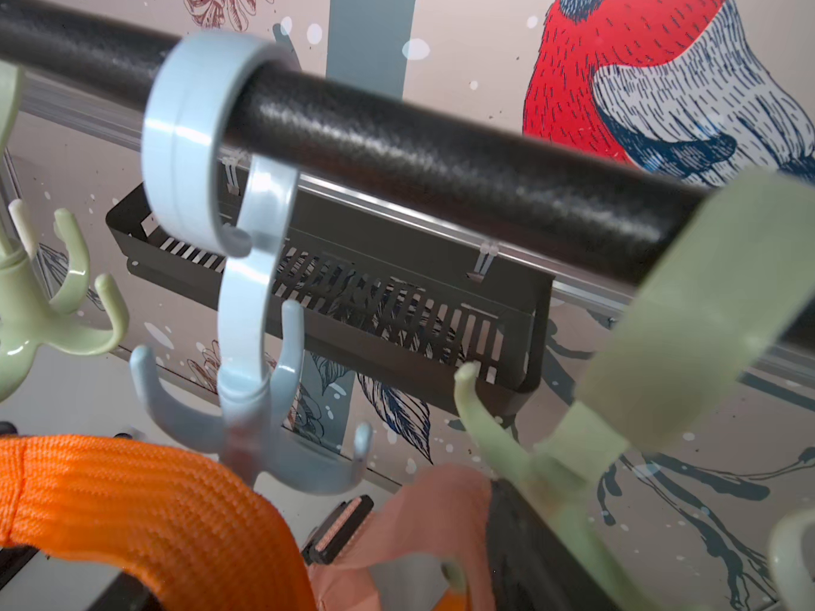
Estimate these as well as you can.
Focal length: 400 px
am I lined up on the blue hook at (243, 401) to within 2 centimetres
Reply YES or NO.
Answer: NO
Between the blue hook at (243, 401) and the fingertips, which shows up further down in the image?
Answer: the fingertips
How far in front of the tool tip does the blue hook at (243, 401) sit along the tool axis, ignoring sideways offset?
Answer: 2.5 centimetres
